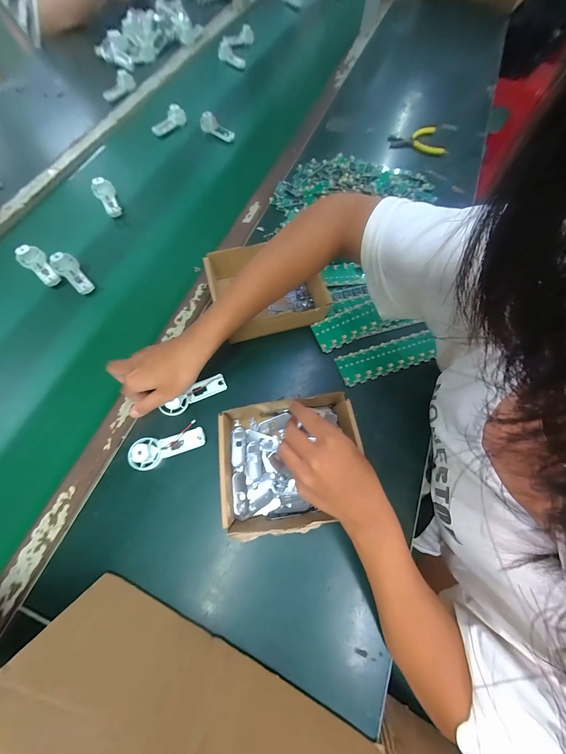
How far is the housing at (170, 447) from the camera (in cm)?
32.4
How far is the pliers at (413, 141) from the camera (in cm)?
59.5
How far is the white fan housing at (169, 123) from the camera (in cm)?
58.9
